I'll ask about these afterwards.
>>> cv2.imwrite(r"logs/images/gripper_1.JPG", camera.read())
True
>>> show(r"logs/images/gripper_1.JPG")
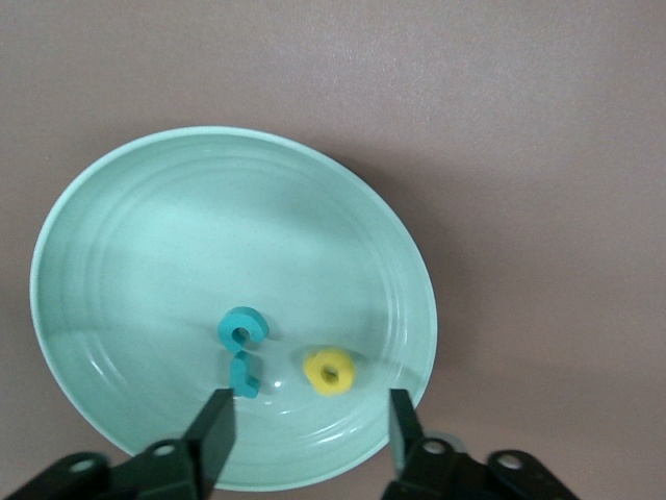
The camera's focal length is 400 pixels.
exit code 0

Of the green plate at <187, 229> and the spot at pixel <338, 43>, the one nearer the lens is the spot at pixel <338, 43>.
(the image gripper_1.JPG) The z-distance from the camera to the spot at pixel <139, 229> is 8 inches.
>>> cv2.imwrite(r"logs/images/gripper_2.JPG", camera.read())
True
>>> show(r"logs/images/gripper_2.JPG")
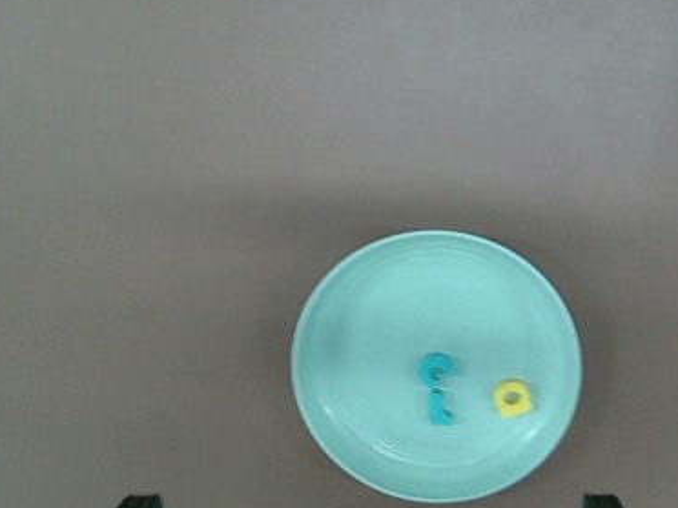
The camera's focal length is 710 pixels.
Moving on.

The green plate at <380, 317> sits 20 inches from the camera.
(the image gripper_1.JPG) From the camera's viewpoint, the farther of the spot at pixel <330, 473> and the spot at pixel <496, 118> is the spot at pixel <330, 473>.
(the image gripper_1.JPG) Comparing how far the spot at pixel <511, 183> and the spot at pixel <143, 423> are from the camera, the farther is the spot at pixel <143, 423>.
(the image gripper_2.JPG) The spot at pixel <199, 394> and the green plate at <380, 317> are 6 inches apart.
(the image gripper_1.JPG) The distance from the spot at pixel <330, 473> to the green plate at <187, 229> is 6 inches.
